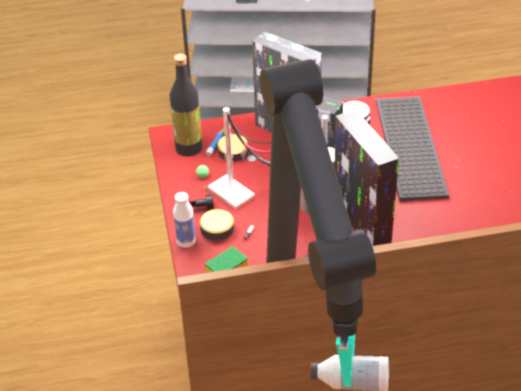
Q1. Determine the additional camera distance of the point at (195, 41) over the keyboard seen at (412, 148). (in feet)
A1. 3.1

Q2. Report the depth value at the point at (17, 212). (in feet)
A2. 12.6

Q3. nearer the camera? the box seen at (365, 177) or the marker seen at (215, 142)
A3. box

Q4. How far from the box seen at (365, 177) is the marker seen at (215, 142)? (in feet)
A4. 1.9

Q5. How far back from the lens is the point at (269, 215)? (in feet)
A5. 6.6

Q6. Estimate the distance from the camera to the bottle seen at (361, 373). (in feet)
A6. 5.9

